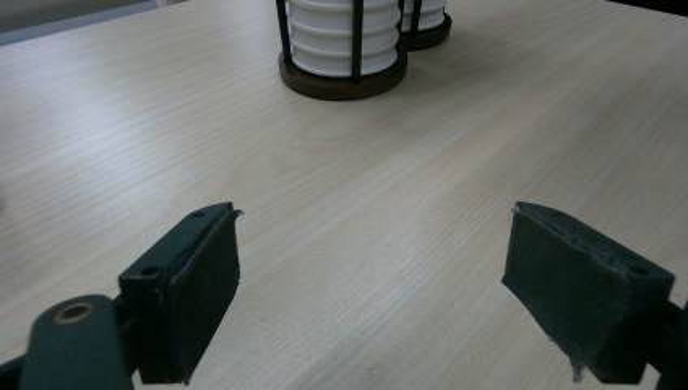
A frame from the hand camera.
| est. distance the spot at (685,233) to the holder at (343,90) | 21.0cm |
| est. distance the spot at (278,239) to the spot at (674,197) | 21.4cm |
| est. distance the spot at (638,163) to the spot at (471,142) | 9.8cm |
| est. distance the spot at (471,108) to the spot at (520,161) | 6.2cm |
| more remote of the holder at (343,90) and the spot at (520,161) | The holder at (343,90) |
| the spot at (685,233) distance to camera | 17.3cm |
